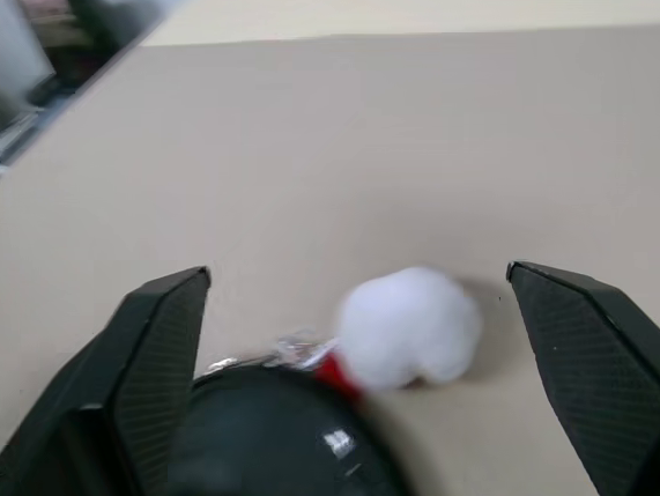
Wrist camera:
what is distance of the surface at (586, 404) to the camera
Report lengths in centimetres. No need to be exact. 8 centimetres.
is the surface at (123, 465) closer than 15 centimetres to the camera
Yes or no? Yes.
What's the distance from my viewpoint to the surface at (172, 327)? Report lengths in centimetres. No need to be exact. 8 centimetres.
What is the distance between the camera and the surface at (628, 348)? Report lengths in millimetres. 69 millimetres.
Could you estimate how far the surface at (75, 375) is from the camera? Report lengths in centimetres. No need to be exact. 6 centimetres.
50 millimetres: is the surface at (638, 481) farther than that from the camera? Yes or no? Yes.
